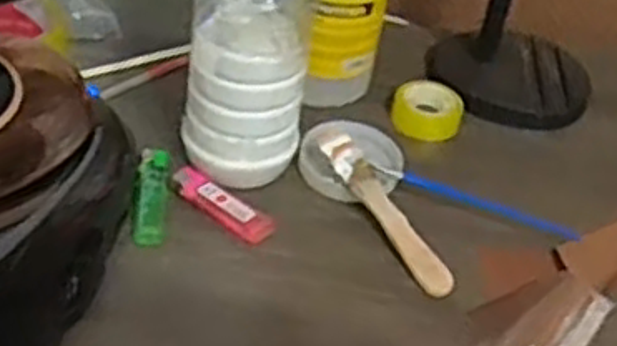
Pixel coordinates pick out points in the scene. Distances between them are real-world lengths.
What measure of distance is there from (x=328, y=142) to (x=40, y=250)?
0.755 ft

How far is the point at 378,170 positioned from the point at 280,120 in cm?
8.1

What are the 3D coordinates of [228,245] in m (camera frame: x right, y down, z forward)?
(-0.050, 0.046, 0.646)

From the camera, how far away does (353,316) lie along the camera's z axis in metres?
0.619

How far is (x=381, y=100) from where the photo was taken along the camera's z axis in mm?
804

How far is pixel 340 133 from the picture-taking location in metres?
0.719

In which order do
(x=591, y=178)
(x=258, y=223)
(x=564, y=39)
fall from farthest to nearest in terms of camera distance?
1. (x=564, y=39)
2. (x=591, y=178)
3. (x=258, y=223)

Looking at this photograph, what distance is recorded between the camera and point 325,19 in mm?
717

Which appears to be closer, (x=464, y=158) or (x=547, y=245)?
(x=547, y=245)

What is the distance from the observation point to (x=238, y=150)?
2.203 feet

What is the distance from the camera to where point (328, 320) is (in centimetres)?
61.5

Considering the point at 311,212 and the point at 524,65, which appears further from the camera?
the point at 524,65

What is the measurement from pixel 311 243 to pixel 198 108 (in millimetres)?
114

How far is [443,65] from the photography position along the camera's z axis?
823mm

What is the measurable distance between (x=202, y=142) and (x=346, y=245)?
117 mm

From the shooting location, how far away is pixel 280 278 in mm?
632

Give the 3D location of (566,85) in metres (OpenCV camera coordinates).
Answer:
(0.202, -0.069, 0.819)

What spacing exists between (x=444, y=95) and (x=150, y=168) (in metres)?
0.232

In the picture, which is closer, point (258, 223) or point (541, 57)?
point (258, 223)

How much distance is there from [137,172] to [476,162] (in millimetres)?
255

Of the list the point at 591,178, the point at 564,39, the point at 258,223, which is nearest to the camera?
the point at 258,223

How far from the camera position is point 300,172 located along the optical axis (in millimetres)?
710

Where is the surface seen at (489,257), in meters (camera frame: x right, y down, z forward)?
(0.115, 0.053, 0.659)
